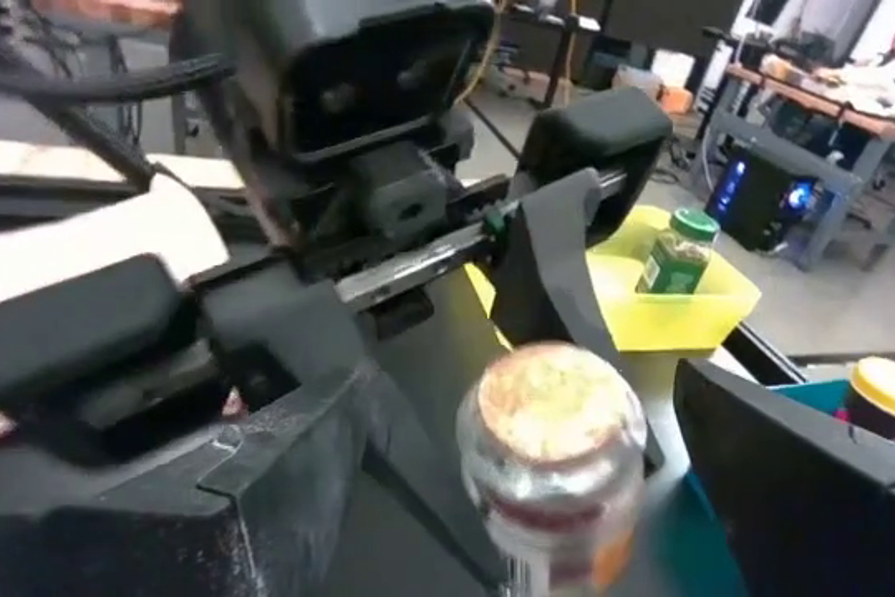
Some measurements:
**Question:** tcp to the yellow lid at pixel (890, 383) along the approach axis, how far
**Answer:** 19.9 centimeters.

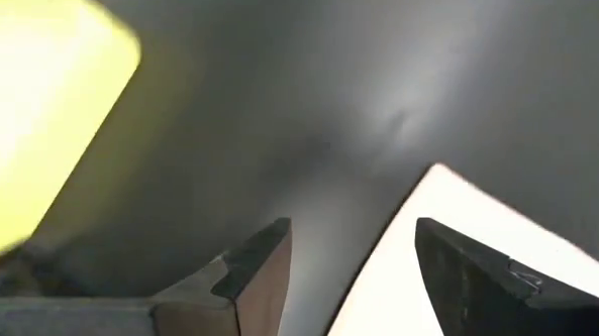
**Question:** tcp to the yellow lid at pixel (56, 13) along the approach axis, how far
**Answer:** 13.1 centimeters.

